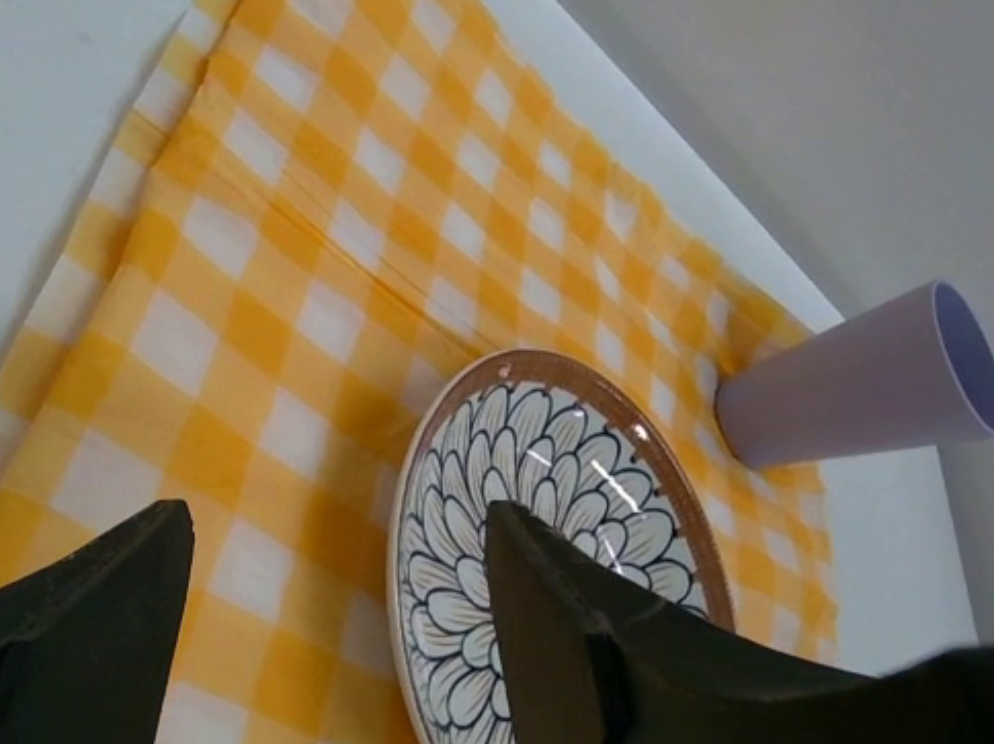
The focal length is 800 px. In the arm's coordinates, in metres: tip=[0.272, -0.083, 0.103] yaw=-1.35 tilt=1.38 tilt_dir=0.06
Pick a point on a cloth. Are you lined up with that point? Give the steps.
Cloth: at (378, 208)
Going straight down, the gripper lands at: (134, 606)
Gap right in the picture: about 0.080 m
Gap up in the picture: about 0.175 m
Picture right, in the arm's axes = (cos(yaw), sin(yaw)) = (cos(-1.35), sin(-1.35)) = (0.219, -0.976)
Picture up, in the arm's axes = (-sin(yaw), cos(yaw)) = (0.976, 0.219)
Move = gap right * picture right + gap up * picture up = 0.080 * (0.219, -0.976) + 0.175 * (0.976, 0.219) = (0.188, -0.040) m
New position = tip + move = (0.272, -0.083) + (0.188, -0.040) = (0.460, -0.123) m
Distance to move = sqrt(0.188^2 + (-0.040)^2) = 0.192 m
Lined up (within 0.02 m)? 0.192 >= 0.02, so no
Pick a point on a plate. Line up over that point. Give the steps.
Plate: at (527, 427)
Going straight down, the gripper lands at: (134, 606)
Gap right in the picture: about 0.155 m
Gap up in the picture: about 0.094 m
Picture right, in the arm's axes = (cos(yaw), sin(yaw)) = (cos(-1.35), sin(-1.35)) = (0.219, -0.976)
Picture up, in the arm's axes = (-sin(yaw), cos(yaw)) = (0.976, 0.219)
Move = gap right * picture right + gap up * picture up = 0.155 * (0.219, -0.976) + 0.094 * (0.976, 0.219) = (0.126, -0.131) m
New position = tip + move = (0.272, -0.083) + (0.126, -0.131) = (0.398, -0.214) m
Distance to move = sqrt(0.126^2 + (-0.131)^2) = 0.182 m
Lined up before moving (within 0.02 m)? 0.182 >= 0.02, so no
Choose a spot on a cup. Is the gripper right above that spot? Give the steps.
Cup: at (900, 376)
Going straight down, the gripper lands at: (134, 606)
Gap right in the picture: about 0.346 m
Gap up in the picture: about 0.146 m
Picture right, in the arm's axes = (cos(yaw), sin(yaw)) = (cos(-1.35), sin(-1.35)) = (0.219, -0.976)
Picture up, in the arm's axes = (-sin(yaw), cos(yaw)) = (0.976, 0.219)
Move = gap right * picture right + gap up * picture up = 0.346 * (0.219, -0.976) + 0.146 * (0.976, 0.219) = (0.218, -0.306) m
New position = tip + move = (0.272, -0.083) + (0.218, -0.306) = (0.490, -0.389) m
Distance to move = sqrt(0.218^2 + (-0.306)^2) = 0.376 m
Lined up (within 0.02 m)? 0.376 >= 0.02, so no
